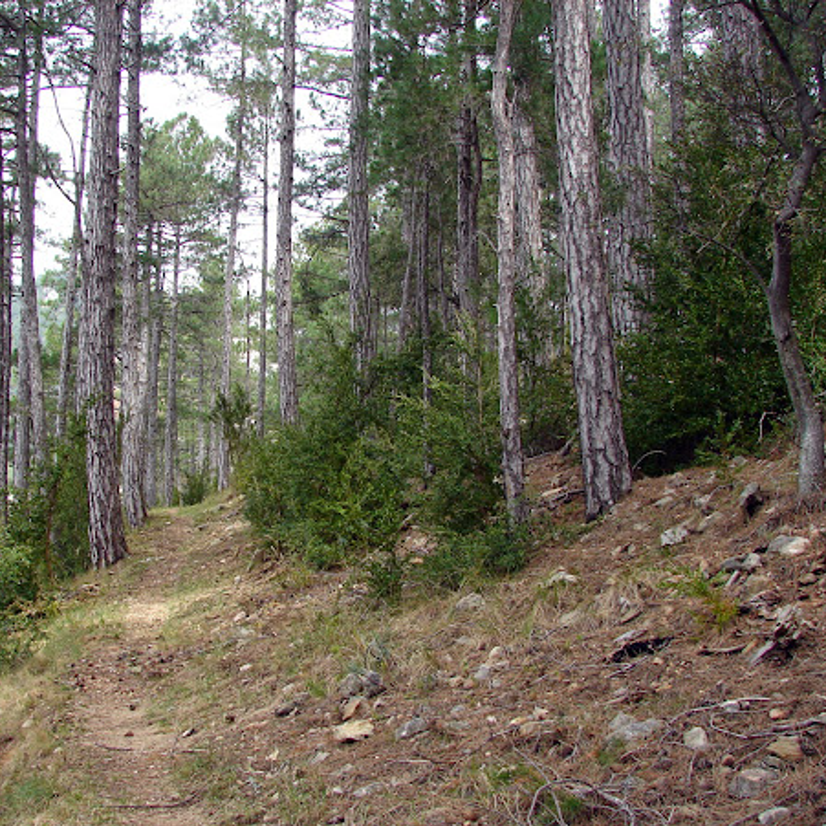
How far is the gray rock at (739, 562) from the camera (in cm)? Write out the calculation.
Endpoints: (721, 569), (762, 560)
Actual size ≈ 22.2 cm
Apparent size = √((762 − 721)² + (569 − 560)²) = 42 px
Focal length ≈ 790 px
Distance from the camera = focal length × actual size / apparent size = 790 × 22.2 / 42 = 417.6 cm
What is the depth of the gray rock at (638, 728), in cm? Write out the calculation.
Endpoints: (609, 723), (655, 732)
Actual size ≈ 18.2 cm
Apparent size = √((655 − 609)² + (732 − 723)²) = 47 px
Distance from the camera = focal length × actual size / apparent size = 790 × 18.2 / 47 = 305.9 cm
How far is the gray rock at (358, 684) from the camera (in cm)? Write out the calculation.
Endpoints: (338, 688), (384, 684)
Actual size ≈ 26.7 cm
Apparent size = √((384 − 338)² + (688 − 684)²) = 46 px
Distance from the camera = focal length × actual size / apparent size = 790 × 26.7 / 46 = 458.5 cm
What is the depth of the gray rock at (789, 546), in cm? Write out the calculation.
Endpoints: (768, 545), (809, 546)
Actual size ≈ 21.3 cm
Apparent size = √((809 − 768)² + (546 − 545)²) = 41 px
Distance from the camera = focal length × actual size / apparent size = 790 × 21.3 / 41 = 410.4 cm
